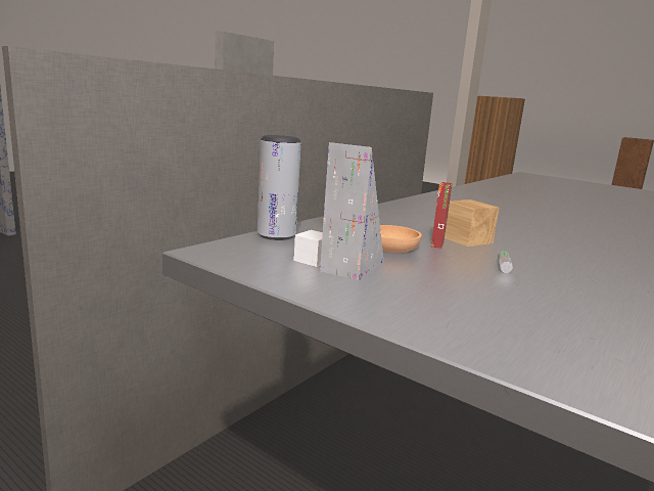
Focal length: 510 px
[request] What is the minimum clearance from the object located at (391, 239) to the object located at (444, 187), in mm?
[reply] approx. 20mm
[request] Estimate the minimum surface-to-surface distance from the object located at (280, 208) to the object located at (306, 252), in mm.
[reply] approx. 65mm
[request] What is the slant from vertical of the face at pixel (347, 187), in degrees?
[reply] approx. 0°
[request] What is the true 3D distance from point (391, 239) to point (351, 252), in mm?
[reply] approx. 112mm
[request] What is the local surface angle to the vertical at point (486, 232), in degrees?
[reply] approx. 0°
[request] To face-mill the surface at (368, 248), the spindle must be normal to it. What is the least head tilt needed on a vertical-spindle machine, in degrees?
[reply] approx. 90°
